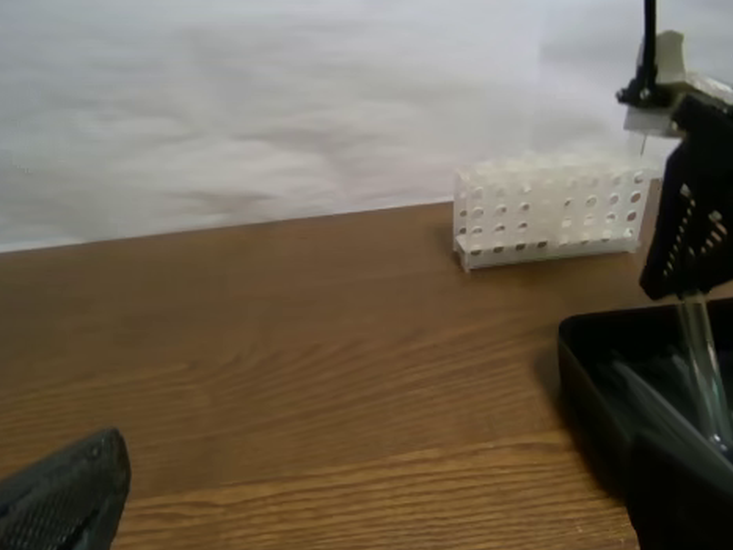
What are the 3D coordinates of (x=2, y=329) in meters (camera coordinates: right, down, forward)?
(-0.330, 0.049, 0.462)

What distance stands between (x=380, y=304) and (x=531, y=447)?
18.9 centimetres

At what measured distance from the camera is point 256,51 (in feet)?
1.759

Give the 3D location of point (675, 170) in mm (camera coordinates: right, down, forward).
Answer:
(159, -54, 257)

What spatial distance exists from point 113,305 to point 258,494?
10.95 inches

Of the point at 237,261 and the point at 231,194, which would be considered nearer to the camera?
the point at 237,261

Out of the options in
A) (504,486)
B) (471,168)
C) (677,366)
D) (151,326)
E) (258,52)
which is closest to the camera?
(504,486)

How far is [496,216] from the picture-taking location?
1.549 ft

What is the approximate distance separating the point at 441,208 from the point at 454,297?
0.203 metres

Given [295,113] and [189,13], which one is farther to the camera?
[295,113]

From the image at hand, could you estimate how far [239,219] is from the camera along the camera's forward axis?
632mm

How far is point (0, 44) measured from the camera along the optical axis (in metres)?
0.506

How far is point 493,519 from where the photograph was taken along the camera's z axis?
26.8 centimetres

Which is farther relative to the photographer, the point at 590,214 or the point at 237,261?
the point at 237,261

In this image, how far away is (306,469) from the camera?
0.306 metres

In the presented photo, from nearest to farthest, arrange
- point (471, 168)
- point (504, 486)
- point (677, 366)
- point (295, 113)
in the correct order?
1. point (504, 486)
2. point (677, 366)
3. point (471, 168)
4. point (295, 113)

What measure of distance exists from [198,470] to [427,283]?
259 millimetres

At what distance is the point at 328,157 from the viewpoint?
606mm

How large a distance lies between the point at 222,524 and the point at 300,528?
0.044 meters

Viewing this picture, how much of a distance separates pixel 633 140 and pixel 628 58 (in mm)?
103

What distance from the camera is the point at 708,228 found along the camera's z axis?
0.814 feet

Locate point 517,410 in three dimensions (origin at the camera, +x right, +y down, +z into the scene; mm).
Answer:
(100, 90, 334)

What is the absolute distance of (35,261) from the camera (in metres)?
0.577
